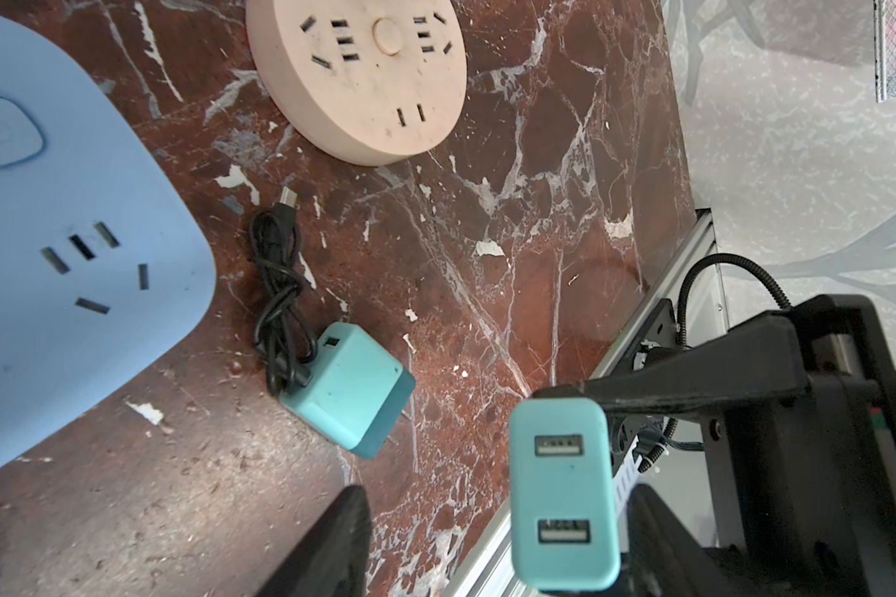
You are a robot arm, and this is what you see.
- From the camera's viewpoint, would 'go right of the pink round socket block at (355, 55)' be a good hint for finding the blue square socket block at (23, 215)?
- no
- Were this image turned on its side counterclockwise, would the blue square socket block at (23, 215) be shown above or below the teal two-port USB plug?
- below
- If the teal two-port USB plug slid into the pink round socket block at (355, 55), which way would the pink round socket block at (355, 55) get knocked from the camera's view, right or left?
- left
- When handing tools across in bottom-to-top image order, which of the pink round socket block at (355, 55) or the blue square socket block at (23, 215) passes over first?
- the blue square socket block
